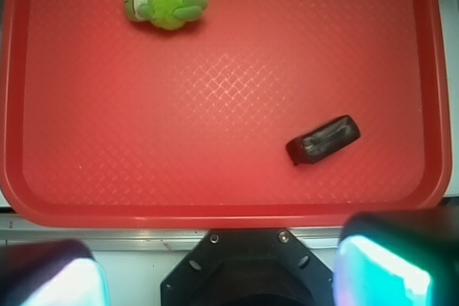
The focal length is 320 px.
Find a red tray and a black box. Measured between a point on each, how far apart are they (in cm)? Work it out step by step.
Red tray: at (220, 201), depth ≈ 28.4 cm
Black box: at (323, 140), depth ≈ 25.3 cm
Gap in the image plane ≈ 10.0 cm
Depth gap = 28.4 − 25.3 = 3.1 cm
Total distance = √(gap in the image plane² + depth gap²) = √(10.0² + 3.1²) = 10.5 cm
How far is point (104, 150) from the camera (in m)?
0.284
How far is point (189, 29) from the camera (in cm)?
29.3
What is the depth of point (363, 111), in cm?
29.2
